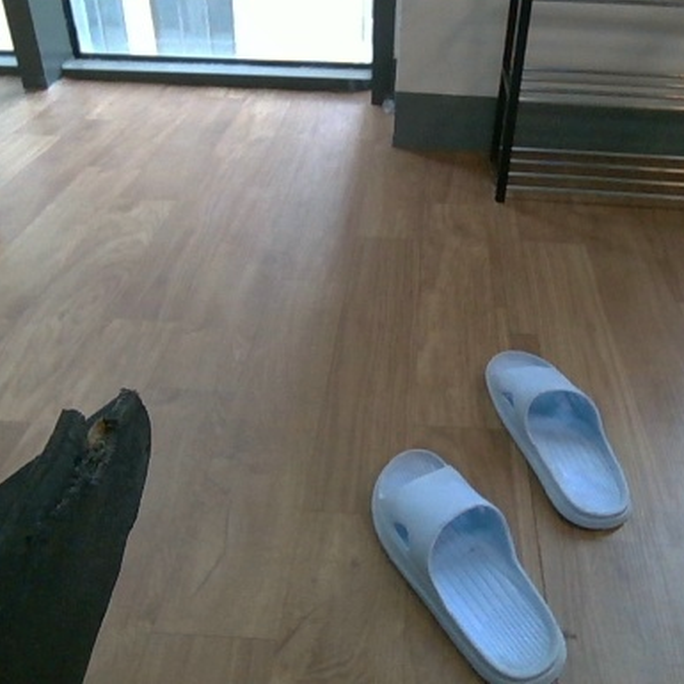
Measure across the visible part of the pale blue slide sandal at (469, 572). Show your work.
Real size ≈ 9.2 cm
Edge pixels: (427, 605), (510, 541)
Size in the image = √((510 - 427)² + (605 - 541)²) = 105 px
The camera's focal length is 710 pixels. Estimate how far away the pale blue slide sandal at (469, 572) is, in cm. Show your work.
Distance from the camera = focal length · real size / size in the image = 710 · 9.2 / 105 = 62.2 cm
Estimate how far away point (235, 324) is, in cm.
94.0
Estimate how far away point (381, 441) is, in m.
0.770
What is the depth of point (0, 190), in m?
1.303
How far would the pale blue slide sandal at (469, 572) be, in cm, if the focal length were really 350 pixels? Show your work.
Distance from the camera = focal length · real size / size in the image = 350 · 9.2 / 105 = 30.7 cm
